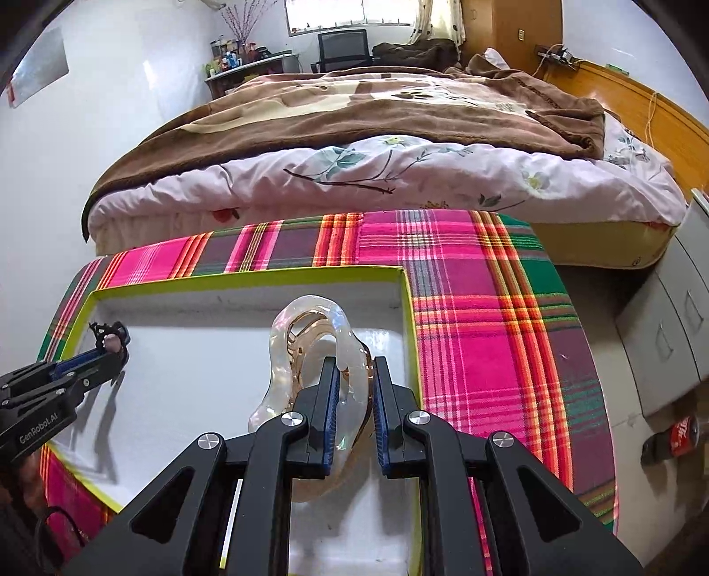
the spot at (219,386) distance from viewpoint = 14.4cm
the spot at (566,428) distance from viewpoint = 10.6cm
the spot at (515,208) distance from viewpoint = 41.9cm
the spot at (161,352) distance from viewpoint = 16.1cm
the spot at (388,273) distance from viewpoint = 14.4cm
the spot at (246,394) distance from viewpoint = 14.0cm
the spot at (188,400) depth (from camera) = 13.9cm
